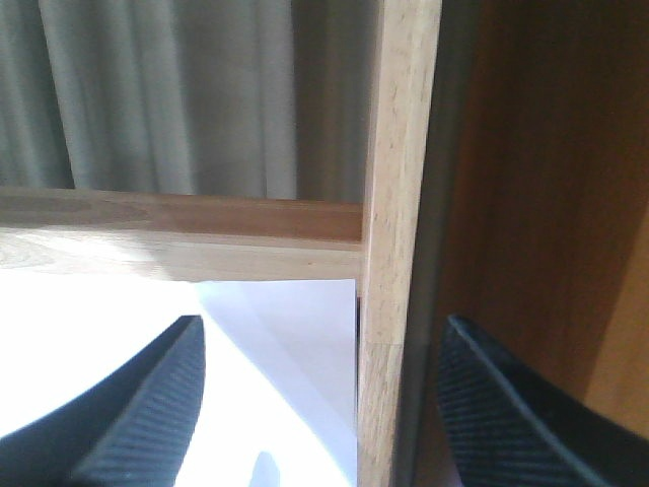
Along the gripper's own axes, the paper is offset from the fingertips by 1.7 cm left, 6.6 cm down and 4.8 cm forward.
